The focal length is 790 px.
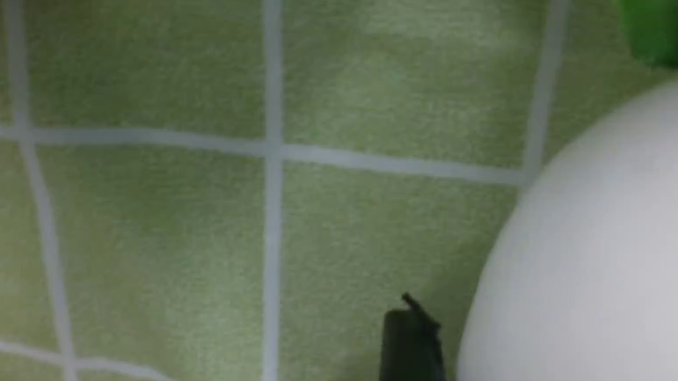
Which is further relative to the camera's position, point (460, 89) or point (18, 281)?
point (18, 281)

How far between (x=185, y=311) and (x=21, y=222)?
0.032 meters

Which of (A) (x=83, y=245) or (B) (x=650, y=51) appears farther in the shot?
(A) (x=83, y=245)

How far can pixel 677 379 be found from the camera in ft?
0.265

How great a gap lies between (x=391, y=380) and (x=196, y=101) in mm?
52

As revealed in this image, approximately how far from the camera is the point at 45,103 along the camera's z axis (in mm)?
126

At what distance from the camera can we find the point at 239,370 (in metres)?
0.136

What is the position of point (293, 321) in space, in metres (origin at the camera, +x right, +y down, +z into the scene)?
(-0.007, 0.021, 0.130)

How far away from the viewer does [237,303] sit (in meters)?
0.131

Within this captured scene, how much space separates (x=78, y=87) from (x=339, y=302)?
53mm

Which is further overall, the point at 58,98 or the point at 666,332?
the point at 58,98

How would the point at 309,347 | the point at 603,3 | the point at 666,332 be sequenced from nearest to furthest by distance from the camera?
the point at 666,332
the point at 603,3
the point at 309,347

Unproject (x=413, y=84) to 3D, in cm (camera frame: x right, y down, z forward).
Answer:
(1.0, -1.5, 11.1)

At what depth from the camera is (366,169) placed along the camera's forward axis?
11.7 centimetres

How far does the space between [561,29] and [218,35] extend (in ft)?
0.158

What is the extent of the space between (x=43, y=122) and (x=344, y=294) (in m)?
0.056

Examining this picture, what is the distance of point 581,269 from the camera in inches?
3.50

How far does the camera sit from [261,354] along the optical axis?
13.3 cm

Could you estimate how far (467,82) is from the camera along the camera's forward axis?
4.32 inches

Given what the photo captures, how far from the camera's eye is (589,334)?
0.086 metres

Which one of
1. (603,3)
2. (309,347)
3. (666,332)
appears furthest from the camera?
(309,347)

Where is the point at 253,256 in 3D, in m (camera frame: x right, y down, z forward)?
(-0.014, 0.011, 0.127)

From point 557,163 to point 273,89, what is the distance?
0.137 feet
